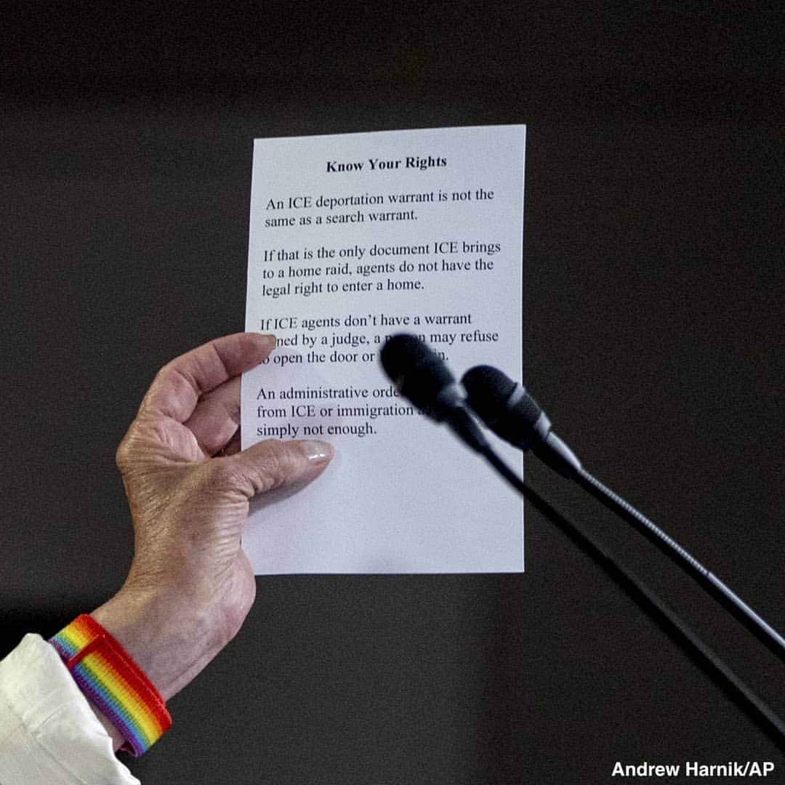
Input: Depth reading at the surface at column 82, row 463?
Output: 85.2 cm.
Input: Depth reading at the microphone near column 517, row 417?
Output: 60.5 cm.
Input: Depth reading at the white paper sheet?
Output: 78.9 cm.
